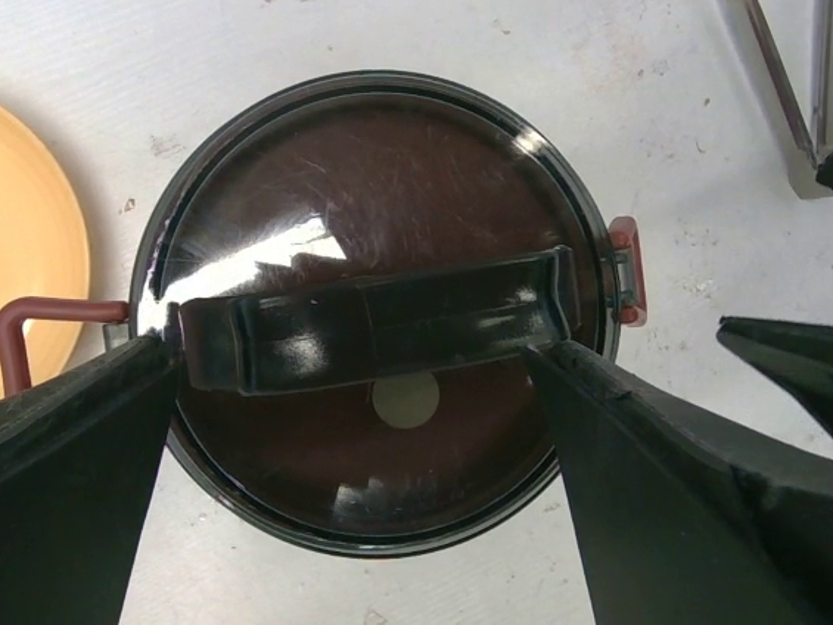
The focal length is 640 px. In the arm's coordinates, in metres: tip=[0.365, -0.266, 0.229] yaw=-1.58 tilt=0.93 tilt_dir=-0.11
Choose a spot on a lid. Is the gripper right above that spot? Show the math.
Lid: pixel (376, 176)
Going straight down, the gripper lands at: (358, 351)
Offset right in the picture ≈ 0.007 m
Offset up in the picture ≈ 0.048 m
Picture right, in the arm's axes = (cos(yaw), sin(yaw)) = (cos(-1.58), sin(-1.58)) = (-0.009, -1.000)
Picture up, in the arm's axes = (-sin(yaw), cos(yaw)) = (1.000, -0.009)
Move = offset right * picture right + offset up * picture up = 0.007 * (-0.009, -1.000) + 0.048 * (1.000, -0.009) = (0.048, -0.007) m
New position = tip + move = (0.365, -0.266) + (0.048, -0.007) = (0.413, -0.273) m
Distance to move = sqrt(0.048^2 + (-0.007)^2) = 0.049 m
Lined up (within 0.02 m)? 0.049 >= 0.02, so no
